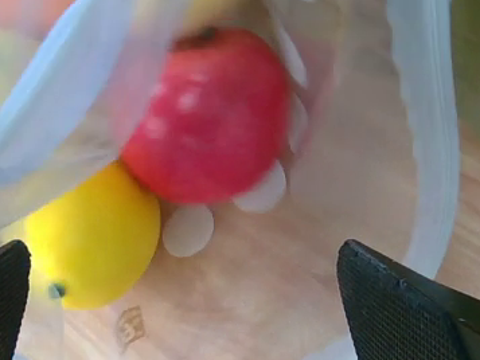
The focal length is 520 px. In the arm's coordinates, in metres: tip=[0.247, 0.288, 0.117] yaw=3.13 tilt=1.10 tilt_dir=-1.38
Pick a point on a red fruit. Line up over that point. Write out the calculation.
Red fruit: at (210, 137)
Spot straight below the gripper: (270, 274)
Offset right in the image: about -0.009 m
Offset up in the image: about 0.052 m
Image right, in the arm's axes = (cos(yaw), sin(yaw)) = (cos(3.13), sin(3.13)) = (-1.000, 0.012)
Image up, in the arm's axes = (-sin(yaw), cos(yaw)) = (-0.012, -1.000)
Move = offset right * image right + offset up * image up = -0.009 * (-1.000, 0.012) + 0.052 * (-0.012, -1.000) = (0.008, -0.052) m
Target = tip + move = (0.247, 0.288) + (0.008, -0.052) = (0.255, 0.236) m
Length of the move = sqrt(0.008^2 + (-0.052)^2) = 0.053 m
Already lined up (within 0.02 m)? 0.053 >= 0.02, so no
